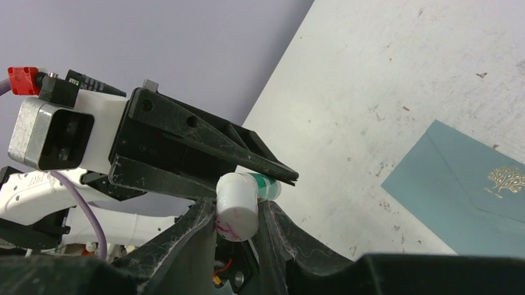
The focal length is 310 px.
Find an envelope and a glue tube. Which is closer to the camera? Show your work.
Envelope: pixel (467, 189), depth ≈ 33.7 cm
Glue tube: pixel (244, 189), depth ≈ 14.2 cm
Compare the depths: 14.2 < 33.7
Closer to the camera: glue tube
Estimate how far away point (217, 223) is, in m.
0.13
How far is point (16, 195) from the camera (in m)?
0.41
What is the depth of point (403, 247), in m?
0.38
